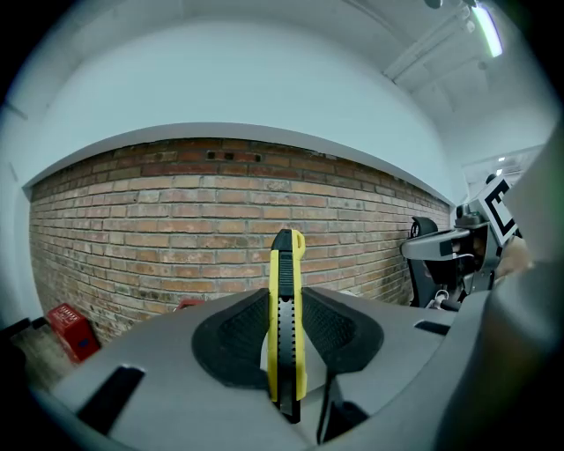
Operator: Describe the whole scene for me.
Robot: A wide-angle wrist or gripper camera looks across a light grey surface, with a yellow and black utility knife upright between two dark gripper fingers. Behind it is a brick wall with a white section above. There's a red box on the floor at the left, and some equipment with a black and white marker at the right.
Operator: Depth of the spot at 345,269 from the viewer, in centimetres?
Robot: roughly 60.7 centimetres
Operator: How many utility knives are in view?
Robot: There is one utility knife.
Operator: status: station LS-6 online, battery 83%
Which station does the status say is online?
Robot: LS-6
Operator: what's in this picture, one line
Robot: A gripper's two dark fingers with a yellow and black utility knife between them, in front of a brick wall.
